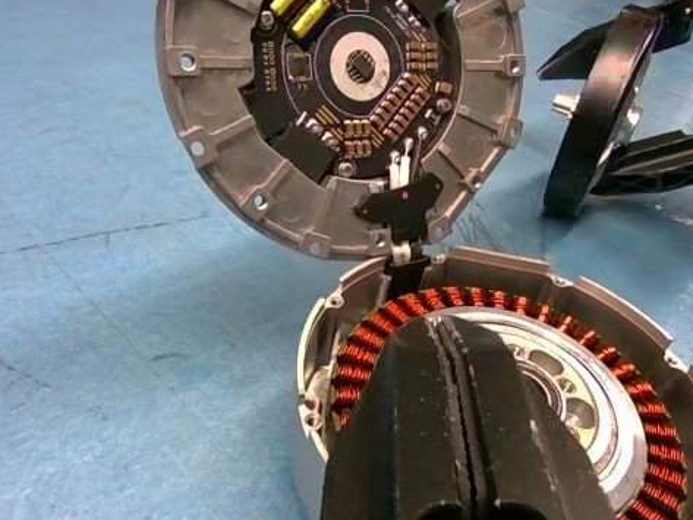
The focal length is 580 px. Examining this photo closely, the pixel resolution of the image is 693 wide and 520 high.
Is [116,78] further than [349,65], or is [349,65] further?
[116,78]

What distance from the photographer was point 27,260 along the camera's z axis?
0.568 ft

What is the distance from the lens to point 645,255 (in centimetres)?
23.6

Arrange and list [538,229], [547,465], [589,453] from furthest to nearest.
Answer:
[538,229] > [589,453] > [547,465]

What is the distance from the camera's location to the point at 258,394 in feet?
0.480

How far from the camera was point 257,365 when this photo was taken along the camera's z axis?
154mm

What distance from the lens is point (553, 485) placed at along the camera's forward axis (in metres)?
0.059

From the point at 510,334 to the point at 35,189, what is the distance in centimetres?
16.2

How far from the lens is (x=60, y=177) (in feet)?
0.685

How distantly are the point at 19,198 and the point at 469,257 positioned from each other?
146 millimetres

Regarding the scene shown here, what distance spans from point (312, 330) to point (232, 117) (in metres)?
0.049

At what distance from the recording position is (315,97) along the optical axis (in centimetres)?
13.9

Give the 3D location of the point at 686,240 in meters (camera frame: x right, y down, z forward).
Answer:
(0.153, -0.009, 0.251)

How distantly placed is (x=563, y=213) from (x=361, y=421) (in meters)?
0.196

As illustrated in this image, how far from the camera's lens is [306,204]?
139mm

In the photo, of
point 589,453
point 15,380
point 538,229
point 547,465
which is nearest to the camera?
point 547,465

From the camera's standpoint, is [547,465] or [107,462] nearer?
[547,465]

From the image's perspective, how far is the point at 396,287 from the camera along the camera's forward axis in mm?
150

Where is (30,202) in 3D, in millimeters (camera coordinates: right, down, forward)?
(-102, -18, 195)

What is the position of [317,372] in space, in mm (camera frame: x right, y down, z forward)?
(-7, 26, 130)

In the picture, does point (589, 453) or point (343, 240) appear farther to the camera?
point (343, 240)

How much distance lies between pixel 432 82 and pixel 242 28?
0.164 feet

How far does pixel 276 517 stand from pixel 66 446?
49mm
